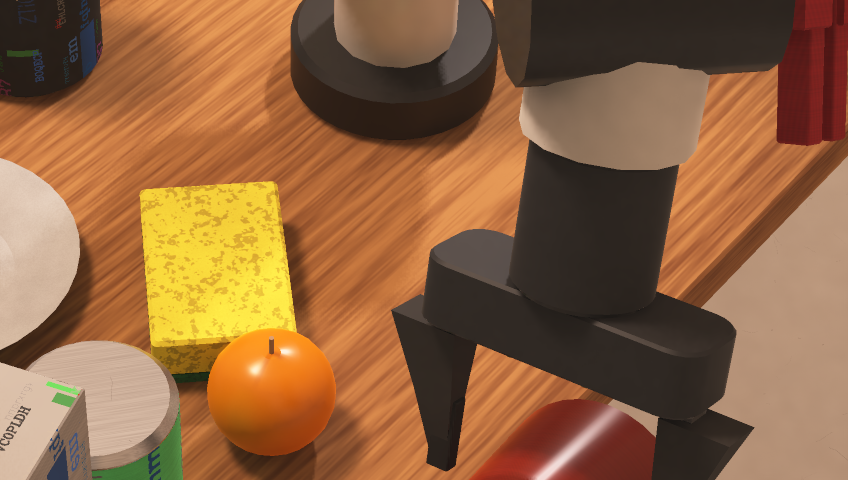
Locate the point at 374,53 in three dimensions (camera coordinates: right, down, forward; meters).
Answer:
(-0.027, -0.101, 1.344)

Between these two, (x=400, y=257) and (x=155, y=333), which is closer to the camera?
(x=155, y=333)

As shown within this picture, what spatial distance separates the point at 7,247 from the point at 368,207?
19.1 cm

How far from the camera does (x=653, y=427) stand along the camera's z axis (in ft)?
7.373

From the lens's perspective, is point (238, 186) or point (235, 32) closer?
point (238, 186)

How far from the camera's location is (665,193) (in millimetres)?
930

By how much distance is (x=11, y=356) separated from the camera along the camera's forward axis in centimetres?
123.8

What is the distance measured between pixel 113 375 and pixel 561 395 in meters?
0.253

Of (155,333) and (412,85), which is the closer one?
(155,333)

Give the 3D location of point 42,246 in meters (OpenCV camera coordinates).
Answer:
(-0.196, 0.003, 1.276)

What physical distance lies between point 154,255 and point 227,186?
6.1 cm

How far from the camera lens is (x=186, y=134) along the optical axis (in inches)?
53.37

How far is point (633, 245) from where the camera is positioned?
3.051ft

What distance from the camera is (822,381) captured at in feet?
7.528

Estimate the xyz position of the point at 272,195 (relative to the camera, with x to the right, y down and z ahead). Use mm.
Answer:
(-78, -23, 1282)

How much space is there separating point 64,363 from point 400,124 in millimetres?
316

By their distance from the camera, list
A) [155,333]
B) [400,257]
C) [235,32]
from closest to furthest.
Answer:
[155,333] < [400,257] < [235,32]

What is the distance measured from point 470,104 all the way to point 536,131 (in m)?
0.442

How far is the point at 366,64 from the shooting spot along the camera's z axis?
1.349 meters

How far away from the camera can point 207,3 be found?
56.41 inches

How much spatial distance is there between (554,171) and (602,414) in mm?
144

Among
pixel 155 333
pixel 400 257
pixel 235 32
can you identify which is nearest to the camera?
pixel 155 333

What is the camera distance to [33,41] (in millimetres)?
1335
